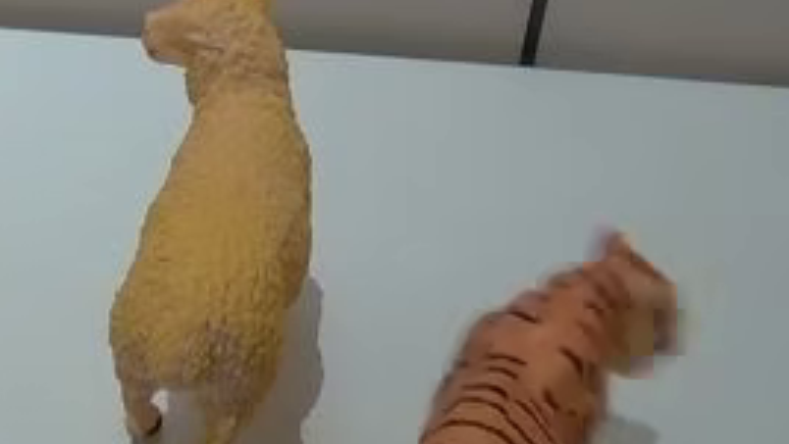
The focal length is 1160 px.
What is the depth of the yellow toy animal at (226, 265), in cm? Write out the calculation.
Real span ≈ 2.6 cm
Endpoints: (138, 255), (304, 274)
Span in the image = √((304 − 138)² + (274 − 255)²) = 167 px
Depth = focal length × real span / span in the image = 1160 × 2.6 / 167 = 18.1 cm
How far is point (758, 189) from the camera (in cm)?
30.6
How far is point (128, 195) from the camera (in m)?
0.265
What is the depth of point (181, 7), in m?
0.206
